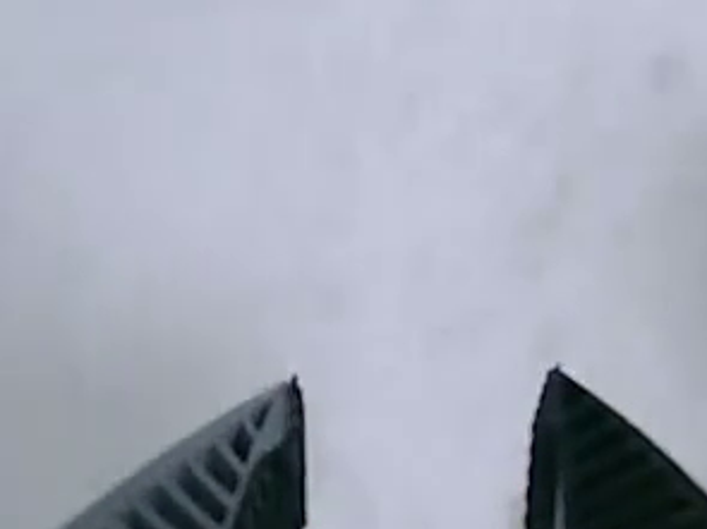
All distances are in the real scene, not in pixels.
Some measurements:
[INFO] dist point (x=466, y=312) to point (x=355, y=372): 2.8 centimetres
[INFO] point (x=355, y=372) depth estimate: 24.5 centimetres
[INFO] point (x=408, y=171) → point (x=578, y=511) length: 16.1 centimetres
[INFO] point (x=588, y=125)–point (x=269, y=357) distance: 9.3 centimetres
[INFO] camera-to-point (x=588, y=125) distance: 25.7 centimetres
